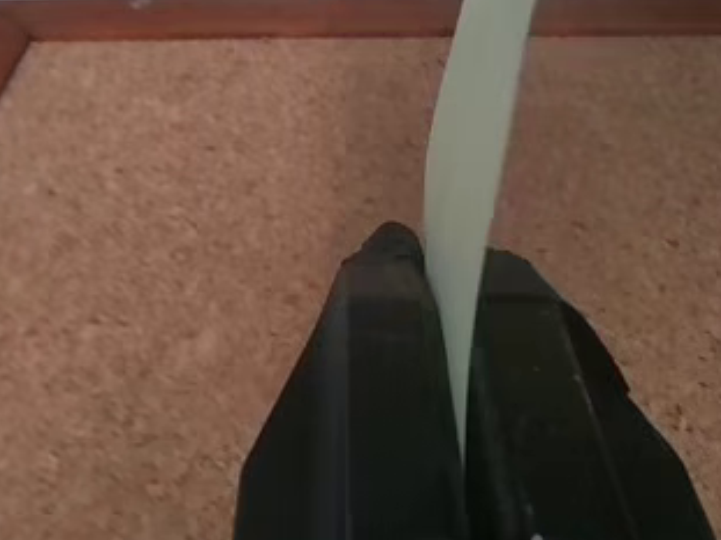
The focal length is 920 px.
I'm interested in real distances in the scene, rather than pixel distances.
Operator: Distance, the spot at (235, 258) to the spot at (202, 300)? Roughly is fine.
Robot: 11 mm
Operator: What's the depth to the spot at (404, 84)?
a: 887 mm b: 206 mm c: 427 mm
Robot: b
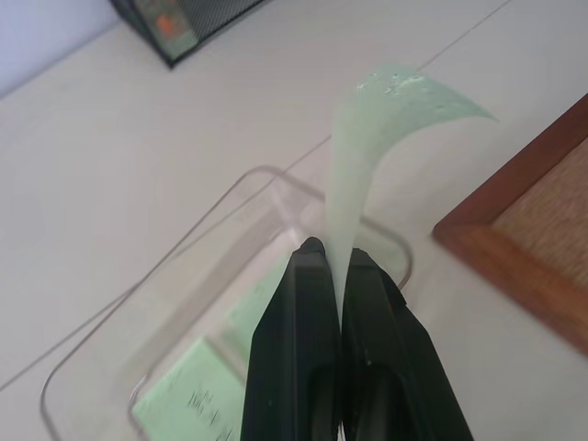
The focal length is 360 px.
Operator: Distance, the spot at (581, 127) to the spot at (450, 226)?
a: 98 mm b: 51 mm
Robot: a
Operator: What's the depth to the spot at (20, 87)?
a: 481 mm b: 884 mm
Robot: a
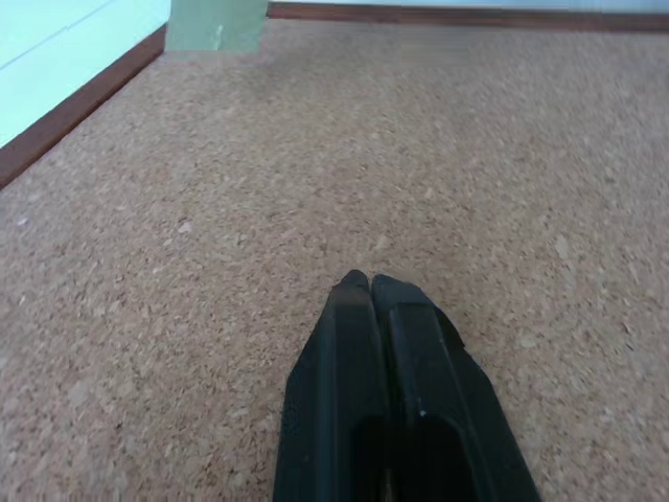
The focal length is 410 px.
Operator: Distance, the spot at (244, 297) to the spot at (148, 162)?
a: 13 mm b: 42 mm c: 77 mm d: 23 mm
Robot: c
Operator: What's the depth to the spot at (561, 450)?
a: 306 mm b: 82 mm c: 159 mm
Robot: b
